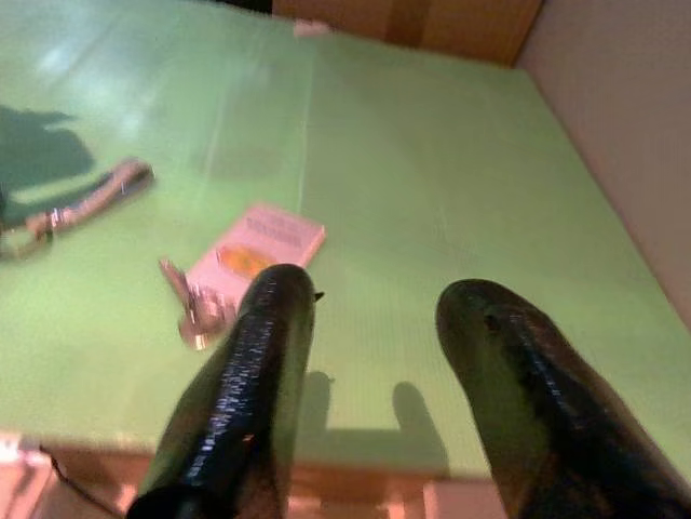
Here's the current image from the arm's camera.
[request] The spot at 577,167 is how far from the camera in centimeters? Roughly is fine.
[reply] 38
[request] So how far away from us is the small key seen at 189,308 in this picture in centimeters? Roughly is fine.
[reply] 21
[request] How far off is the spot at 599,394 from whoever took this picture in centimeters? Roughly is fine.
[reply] 6
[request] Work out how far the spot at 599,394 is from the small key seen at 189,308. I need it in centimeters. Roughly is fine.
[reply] 19
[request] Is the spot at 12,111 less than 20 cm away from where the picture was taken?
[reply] no
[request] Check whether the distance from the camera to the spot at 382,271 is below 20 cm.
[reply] no
